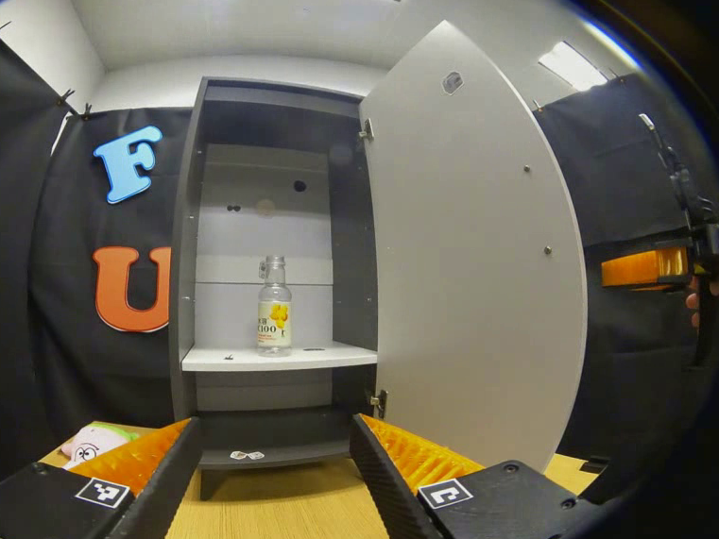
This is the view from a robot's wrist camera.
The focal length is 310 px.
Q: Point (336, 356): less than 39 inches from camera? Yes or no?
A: Yes
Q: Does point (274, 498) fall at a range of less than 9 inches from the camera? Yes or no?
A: No
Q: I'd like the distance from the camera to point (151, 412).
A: 26.9 inches
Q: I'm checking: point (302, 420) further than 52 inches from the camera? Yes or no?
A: No
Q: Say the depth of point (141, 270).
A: 29.4 inches
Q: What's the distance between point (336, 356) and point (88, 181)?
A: 40.6 inches
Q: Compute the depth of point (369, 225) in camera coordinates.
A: 23.6 inches
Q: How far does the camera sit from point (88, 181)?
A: 26.9 inches
